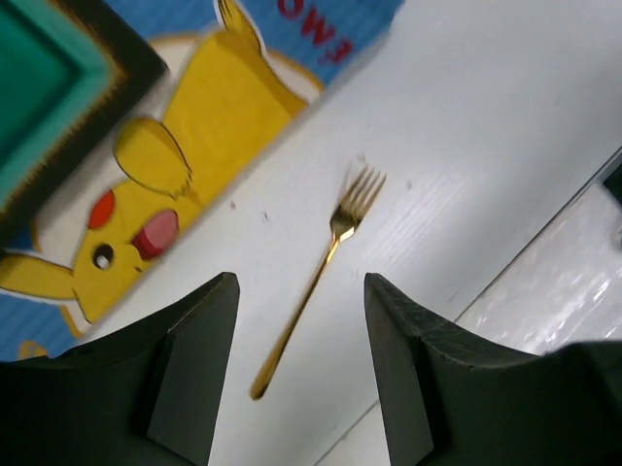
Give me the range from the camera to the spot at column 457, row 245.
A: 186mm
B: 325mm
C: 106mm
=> B: 325mm
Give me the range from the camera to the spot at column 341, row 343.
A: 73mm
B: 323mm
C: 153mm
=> B: 323mm
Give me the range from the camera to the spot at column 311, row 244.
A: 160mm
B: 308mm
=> B: 308mm
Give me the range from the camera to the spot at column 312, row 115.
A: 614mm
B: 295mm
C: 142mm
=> B: 295mm
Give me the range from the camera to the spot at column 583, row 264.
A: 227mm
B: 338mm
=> B: 338mm
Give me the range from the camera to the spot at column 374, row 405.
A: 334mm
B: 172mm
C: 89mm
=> A: 334mm
